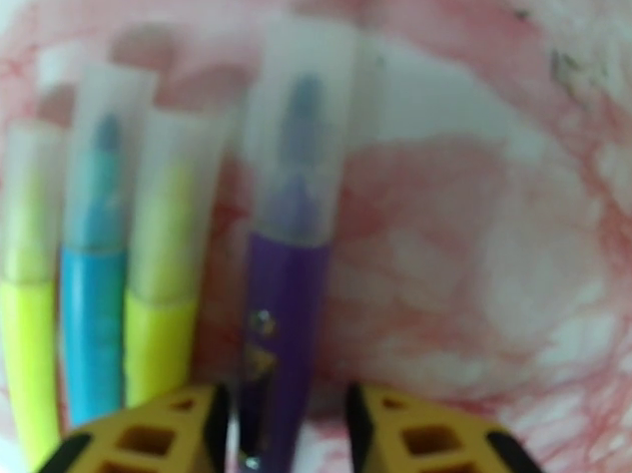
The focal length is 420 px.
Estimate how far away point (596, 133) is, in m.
0.071
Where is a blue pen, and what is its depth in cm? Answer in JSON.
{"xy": [115, 94], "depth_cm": 7.8}
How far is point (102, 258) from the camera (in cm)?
7.8
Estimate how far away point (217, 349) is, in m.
0.091
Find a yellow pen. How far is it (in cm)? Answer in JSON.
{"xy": [34, 143], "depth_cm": 8.0}
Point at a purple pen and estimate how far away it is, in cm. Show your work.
Position in the image: (309, 96)
Edge pixels: (248, 267), (326, 273)
Span in the image = sqrt((326 - 248)^2 + (273 - 267)^2) = 78 px
Physical span: about 1.5 cm
Distance from the camera = focal length * physical span / span in the image = 420 * 1.5 / 78 = 8.1 cm
